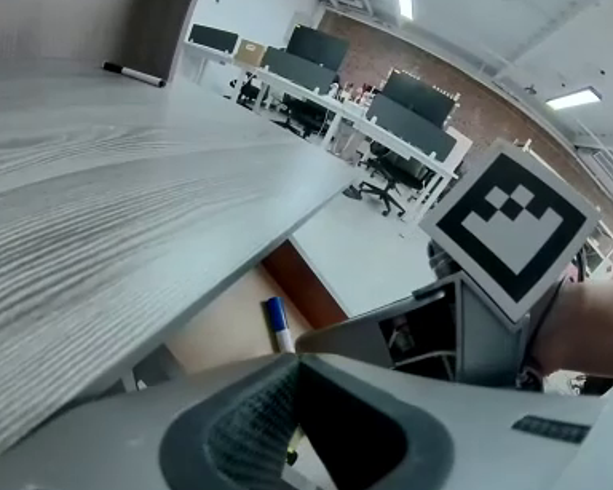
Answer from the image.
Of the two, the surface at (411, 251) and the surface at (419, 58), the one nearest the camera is the surface at (411, 251).
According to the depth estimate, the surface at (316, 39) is 6.0 feet from the camera.
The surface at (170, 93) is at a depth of 0.8 feet.
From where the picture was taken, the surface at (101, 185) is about 0.3 feet away.
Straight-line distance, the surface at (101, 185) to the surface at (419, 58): 16.9 feet.
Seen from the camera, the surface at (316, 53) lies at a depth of 6.2 feet.
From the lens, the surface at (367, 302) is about 4.5 feet away.
